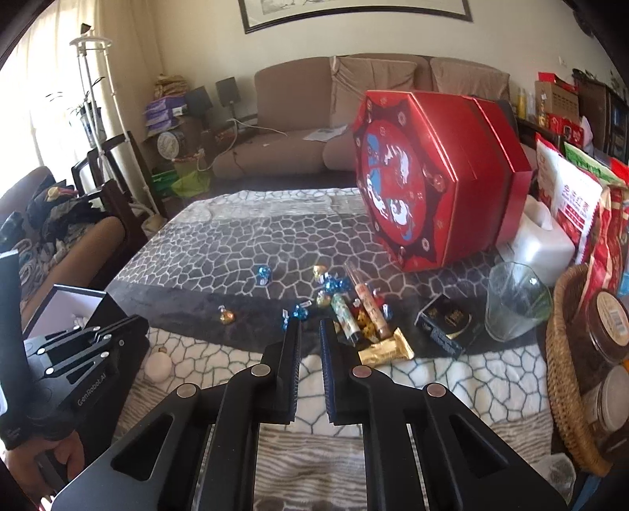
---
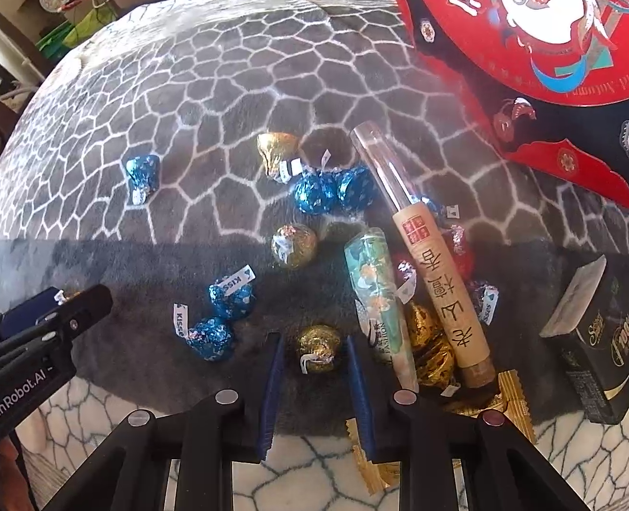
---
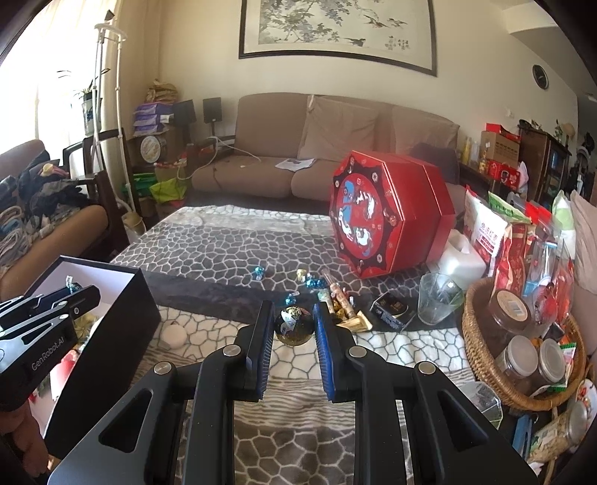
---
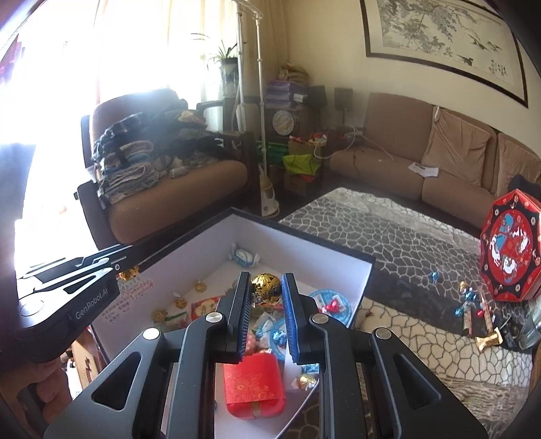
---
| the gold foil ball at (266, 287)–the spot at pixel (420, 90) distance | 2.014m. |
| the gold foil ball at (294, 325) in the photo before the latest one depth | 0.107m. |
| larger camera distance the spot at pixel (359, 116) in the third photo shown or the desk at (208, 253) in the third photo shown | The spot at pixel (359, 116) in the third photo shown. |
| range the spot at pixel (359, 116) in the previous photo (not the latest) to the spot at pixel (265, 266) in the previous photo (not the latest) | 1.387m. |
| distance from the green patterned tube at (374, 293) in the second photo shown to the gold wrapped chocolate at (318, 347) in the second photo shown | 0.032m. |
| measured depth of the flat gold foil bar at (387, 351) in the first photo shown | 0.241m. |
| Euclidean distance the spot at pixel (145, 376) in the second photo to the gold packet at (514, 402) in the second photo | 0.177m. |
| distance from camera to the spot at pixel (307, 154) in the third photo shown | 1.488m. |
